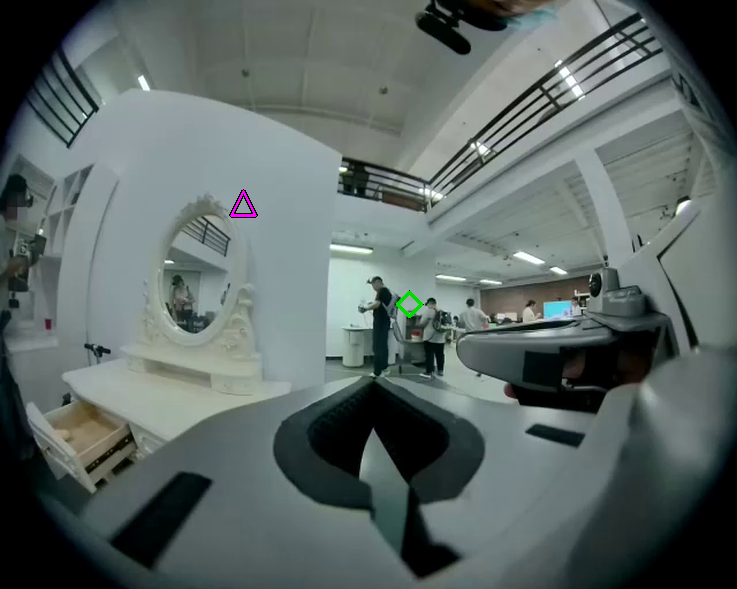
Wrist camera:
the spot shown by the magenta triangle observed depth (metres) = 0.67
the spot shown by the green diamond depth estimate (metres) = 3.61
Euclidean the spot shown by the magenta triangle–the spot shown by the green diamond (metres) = 3.33
